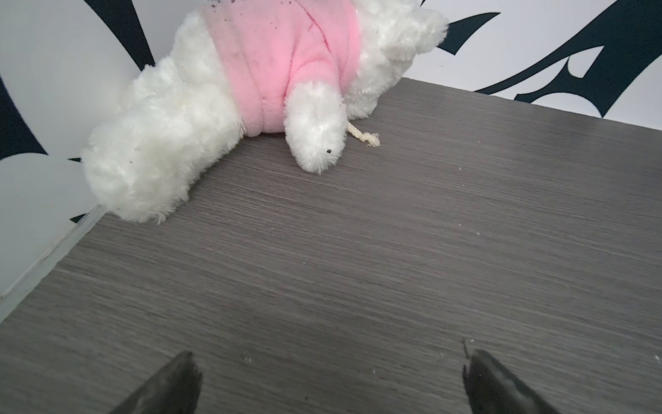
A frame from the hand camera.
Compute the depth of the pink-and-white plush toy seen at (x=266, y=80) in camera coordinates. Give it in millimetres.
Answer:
Close to 215 millimetres.
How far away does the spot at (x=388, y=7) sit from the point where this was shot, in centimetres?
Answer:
Somewhere near 23.4 centimetres.
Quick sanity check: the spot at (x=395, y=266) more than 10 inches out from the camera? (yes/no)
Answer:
no
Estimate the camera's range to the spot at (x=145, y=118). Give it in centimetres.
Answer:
Depth: 18.4 centimetres.
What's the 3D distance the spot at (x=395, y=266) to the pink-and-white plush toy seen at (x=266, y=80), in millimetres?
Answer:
Around 164 millimetres, point to point.
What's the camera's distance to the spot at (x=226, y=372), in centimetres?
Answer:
About 14.8 centimetres from the camera.
